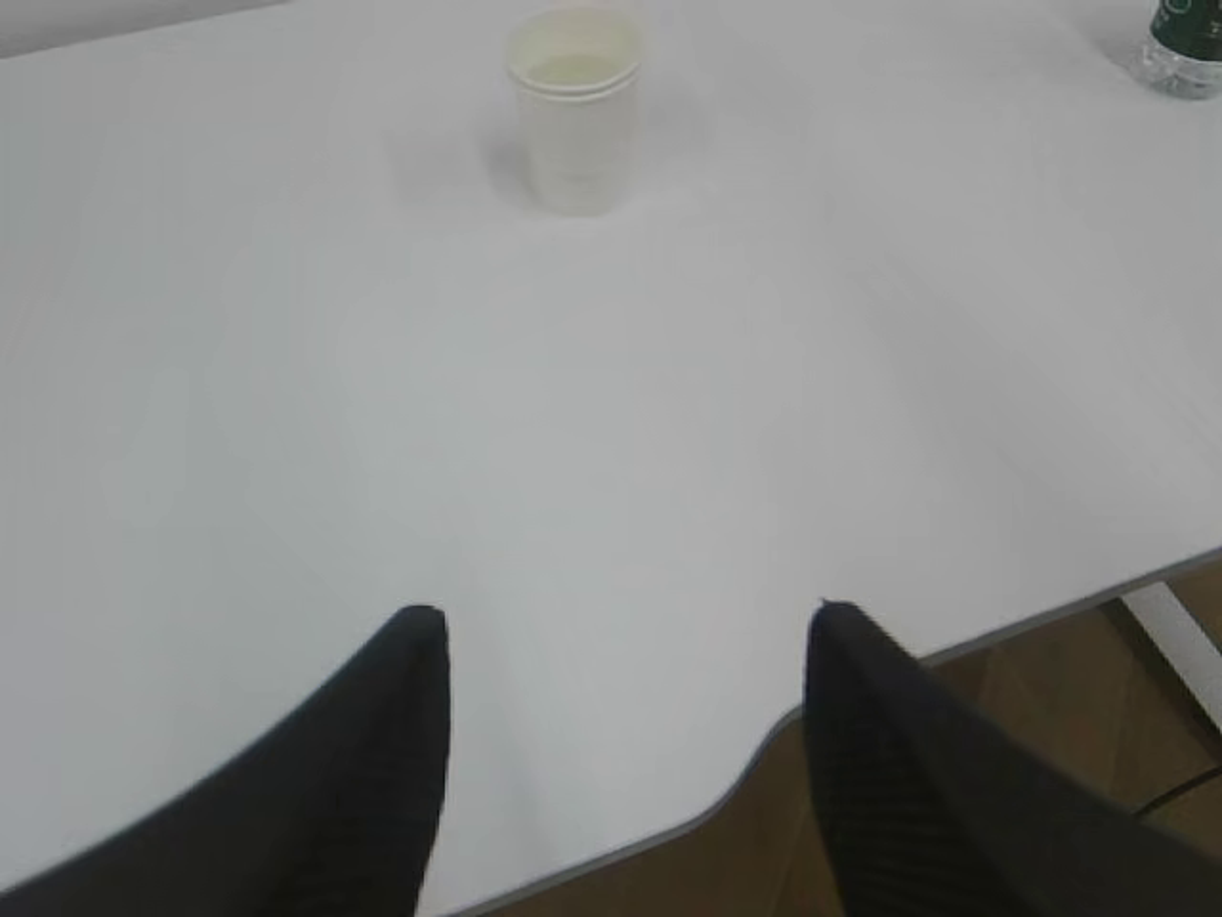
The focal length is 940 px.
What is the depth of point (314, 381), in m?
0.44
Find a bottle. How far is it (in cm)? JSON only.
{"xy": [1180, 52], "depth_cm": 53.0}
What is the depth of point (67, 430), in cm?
42.4
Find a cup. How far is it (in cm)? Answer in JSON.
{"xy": [575, 56], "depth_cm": 48.7}
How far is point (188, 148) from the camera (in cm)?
54.6
